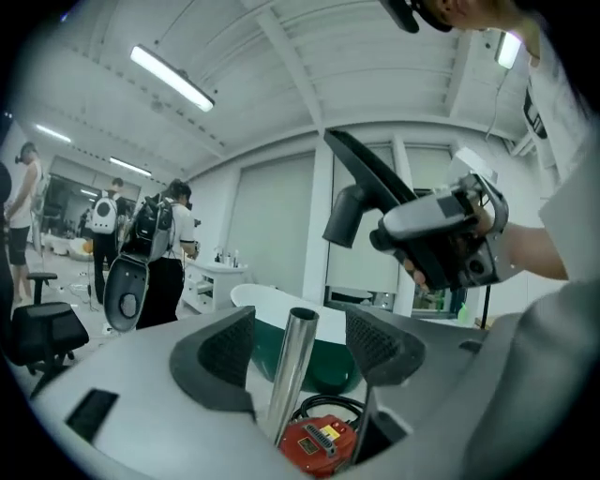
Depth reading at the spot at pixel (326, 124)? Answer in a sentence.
The scene depth at the spot at pixel (326, 124) is 1.57 metres.

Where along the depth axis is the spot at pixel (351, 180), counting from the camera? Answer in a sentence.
The spot at pixel (351, 180) lies at roughly 1.68 metres from the camera.

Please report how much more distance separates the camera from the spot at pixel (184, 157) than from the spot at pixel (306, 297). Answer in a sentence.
Behind the spot at pixel (306, 297), at a greater camera distance, sits the spot at pixel (184, 157), by 1.08 metres.

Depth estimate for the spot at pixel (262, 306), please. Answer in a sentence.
From the lens, the spot at pixel (262, 306) is about 1.26 metres away.

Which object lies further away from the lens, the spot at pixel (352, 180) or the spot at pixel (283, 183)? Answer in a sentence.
As for the spot at pixel (352, 180) and the spot at pixel (283, 183), the farther away is the spot at pixel (283, 183).

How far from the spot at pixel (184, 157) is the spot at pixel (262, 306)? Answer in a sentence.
The straight-line distance between the spot at pixel (262, 306) and the spot at pixel (184, 157) is 3.80 metres.

